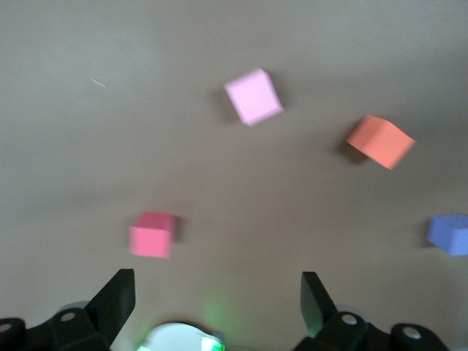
Along the viewing direction, how far away is the orange block at pixel <377, 138>? No need to be exact. Say it as you would aloud. Four hundred fifty-two millimetres.
The light pink block at pixel <252, 94> — how wide is it in reality? No need to be exact. Say it as you would aloud. Sixty-four millimetres.
How wide does the orange block at pixel <377, 138> measure? No need to be exact. Say it as you would aloud. Sixty-two millimetres.
